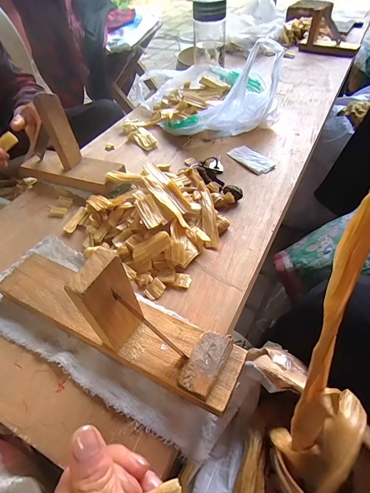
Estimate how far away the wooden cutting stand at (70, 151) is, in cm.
46.2
